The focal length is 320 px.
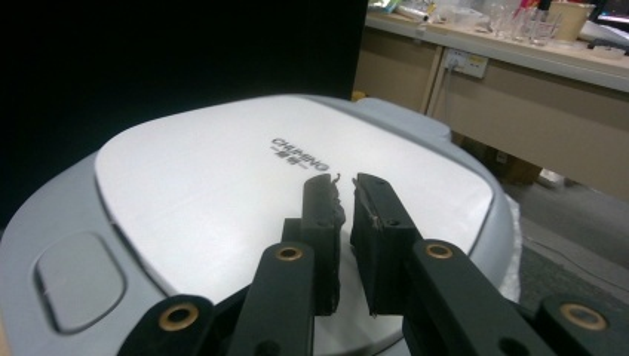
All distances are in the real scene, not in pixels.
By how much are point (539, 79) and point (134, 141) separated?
1.397 meters

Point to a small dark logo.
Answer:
[297, 155]

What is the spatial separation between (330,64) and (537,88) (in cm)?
77.5

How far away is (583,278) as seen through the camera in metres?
1.252

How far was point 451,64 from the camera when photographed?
1.367 metres

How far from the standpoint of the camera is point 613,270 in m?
1.292

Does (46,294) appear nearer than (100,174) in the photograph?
Yes

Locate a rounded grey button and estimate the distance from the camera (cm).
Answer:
(79, 282), 10.4 cm

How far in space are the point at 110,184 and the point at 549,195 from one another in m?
2.027

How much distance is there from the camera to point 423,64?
1462mm

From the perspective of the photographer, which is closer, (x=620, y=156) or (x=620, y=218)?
(x=620, y=156)

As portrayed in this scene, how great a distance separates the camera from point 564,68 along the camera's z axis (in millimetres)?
1096

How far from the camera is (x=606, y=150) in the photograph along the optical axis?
1.111 metres

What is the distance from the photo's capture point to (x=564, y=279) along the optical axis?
4.060ft

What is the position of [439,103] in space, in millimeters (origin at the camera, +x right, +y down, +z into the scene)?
(586, -348, 1499)

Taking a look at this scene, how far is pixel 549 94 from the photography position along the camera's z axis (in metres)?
1.165

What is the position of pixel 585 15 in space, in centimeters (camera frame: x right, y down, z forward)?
(104.4, -62.5, 123.5)

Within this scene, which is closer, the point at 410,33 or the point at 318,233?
the point at 318,233

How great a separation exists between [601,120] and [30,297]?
147.2cm
